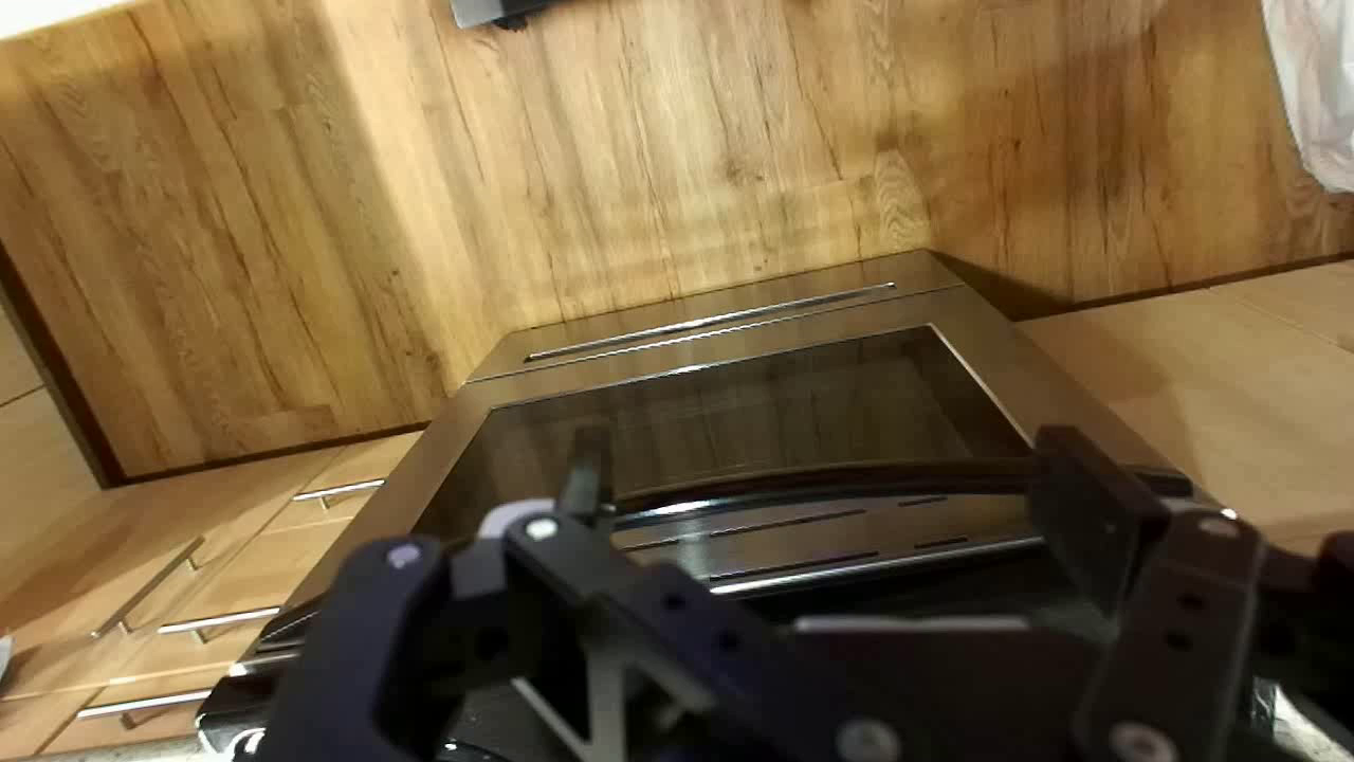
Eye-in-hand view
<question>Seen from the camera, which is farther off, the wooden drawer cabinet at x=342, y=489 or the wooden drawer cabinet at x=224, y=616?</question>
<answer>wooden drawer cabinet at x=342, y=489</answer>
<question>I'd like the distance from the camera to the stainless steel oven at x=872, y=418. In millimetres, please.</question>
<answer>783</answer>
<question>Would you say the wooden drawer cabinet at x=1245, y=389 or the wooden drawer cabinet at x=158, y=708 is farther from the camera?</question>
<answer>wooden drawer cabinet at x=1245, y=389</answer>
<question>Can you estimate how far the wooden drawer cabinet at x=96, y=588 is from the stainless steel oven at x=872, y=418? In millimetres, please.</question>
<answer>1091</answer>
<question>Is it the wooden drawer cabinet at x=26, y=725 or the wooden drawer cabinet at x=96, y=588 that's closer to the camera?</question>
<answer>wooden drawer cabinet at x=26, y=725</answer>
